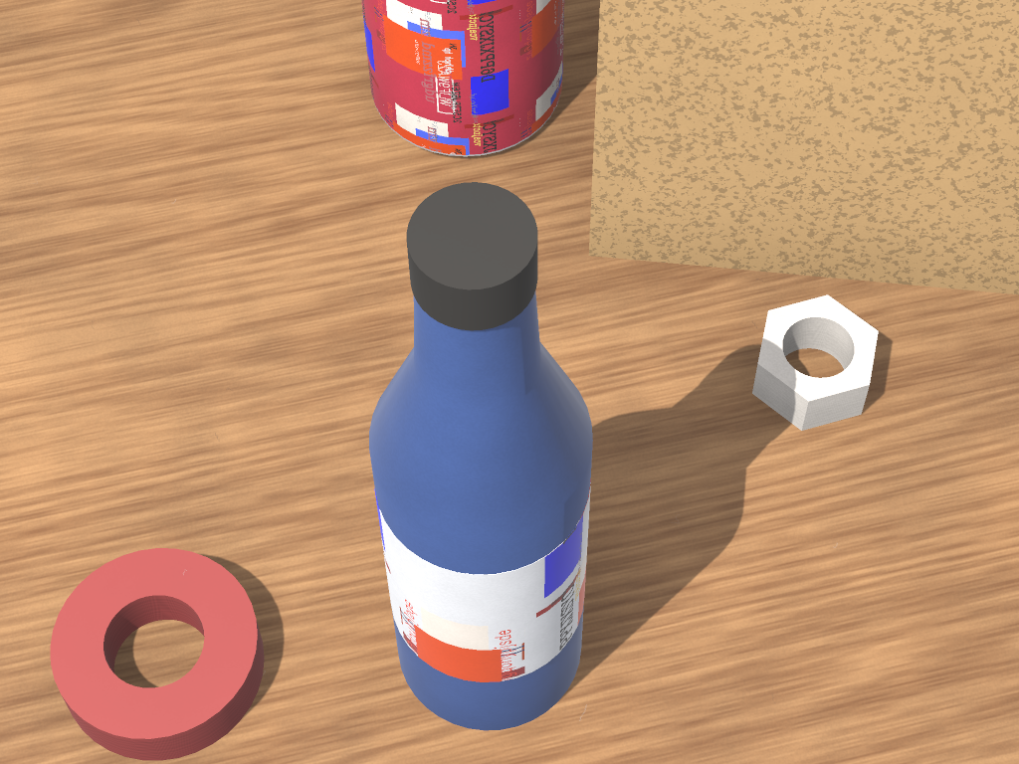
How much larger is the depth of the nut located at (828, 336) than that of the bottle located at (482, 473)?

196 millimetres

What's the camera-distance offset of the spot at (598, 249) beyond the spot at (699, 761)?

96 millimetres

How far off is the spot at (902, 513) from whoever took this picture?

675 millimetres

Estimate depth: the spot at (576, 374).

705 millimetres

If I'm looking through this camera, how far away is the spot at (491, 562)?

532 millimetres

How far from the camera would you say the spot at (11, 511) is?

679 millimetres

